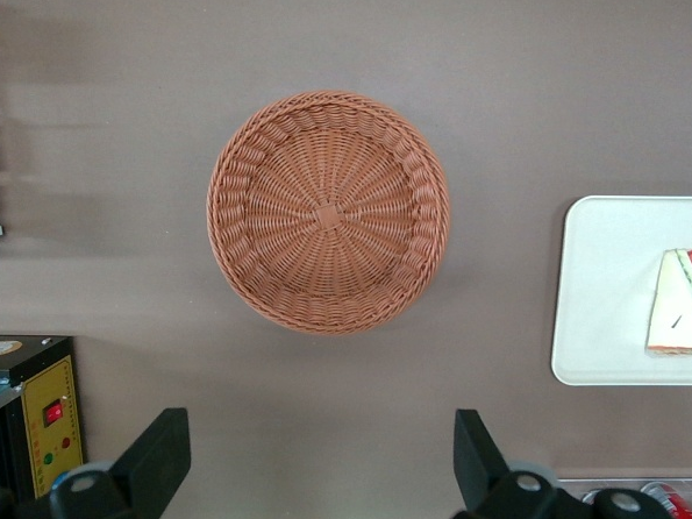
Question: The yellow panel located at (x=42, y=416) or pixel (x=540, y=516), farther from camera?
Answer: the yellow panel located at (x=42, y=416)

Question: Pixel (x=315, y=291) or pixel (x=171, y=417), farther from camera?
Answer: pixel (x=315, y=291)

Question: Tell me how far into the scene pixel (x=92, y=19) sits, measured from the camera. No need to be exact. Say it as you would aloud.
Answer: fifty-seven centimetres

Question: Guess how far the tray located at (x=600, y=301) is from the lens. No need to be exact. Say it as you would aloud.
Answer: sixty-one centimetres

